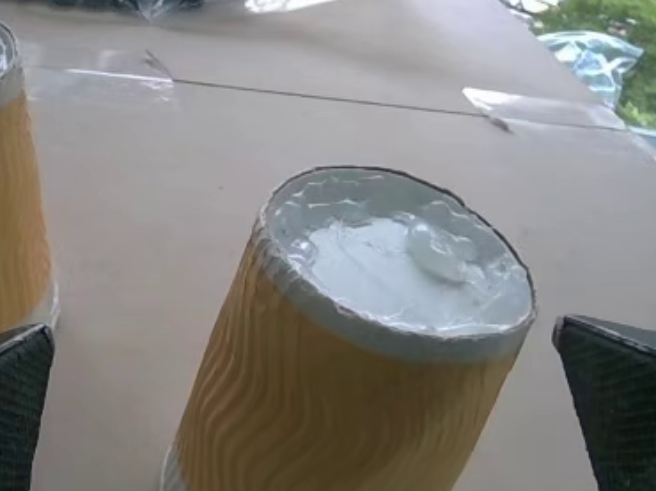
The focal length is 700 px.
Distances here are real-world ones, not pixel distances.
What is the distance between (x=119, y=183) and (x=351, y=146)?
0.117m

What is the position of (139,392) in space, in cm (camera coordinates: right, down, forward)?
(-5.3, 4.2, 19.2)

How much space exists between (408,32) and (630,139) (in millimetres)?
148

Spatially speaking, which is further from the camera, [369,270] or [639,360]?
[369,270]

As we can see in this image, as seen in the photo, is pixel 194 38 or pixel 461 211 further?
pixel 194 38

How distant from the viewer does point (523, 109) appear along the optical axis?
41.5cm

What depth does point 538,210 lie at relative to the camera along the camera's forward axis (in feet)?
1.091

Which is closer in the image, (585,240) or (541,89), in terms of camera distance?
(585,240)

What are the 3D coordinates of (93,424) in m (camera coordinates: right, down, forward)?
(-0.063, 0.048, 0.180)

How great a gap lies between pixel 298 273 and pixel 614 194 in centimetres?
28.2

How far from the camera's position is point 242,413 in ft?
0.443

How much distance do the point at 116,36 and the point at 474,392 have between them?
0.316 metres

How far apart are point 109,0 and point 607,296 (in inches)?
12.22

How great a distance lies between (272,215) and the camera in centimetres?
13.3

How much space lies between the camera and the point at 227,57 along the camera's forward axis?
38.1 centimetres

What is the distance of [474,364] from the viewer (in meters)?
0.123

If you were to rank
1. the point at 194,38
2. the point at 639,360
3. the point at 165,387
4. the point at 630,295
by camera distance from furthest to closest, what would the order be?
the point at 194,38, the point at 630,295, the point at 165,387, the point at 639,360

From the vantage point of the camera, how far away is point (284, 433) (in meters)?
0.130

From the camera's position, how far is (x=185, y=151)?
11.64 inches

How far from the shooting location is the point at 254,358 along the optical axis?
13.0 cm

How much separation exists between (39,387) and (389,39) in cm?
39.3

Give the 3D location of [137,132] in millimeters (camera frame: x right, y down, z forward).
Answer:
(-84, -50, 301)

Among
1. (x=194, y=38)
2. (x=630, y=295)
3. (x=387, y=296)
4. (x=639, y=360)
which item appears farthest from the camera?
(x=194, y=38)
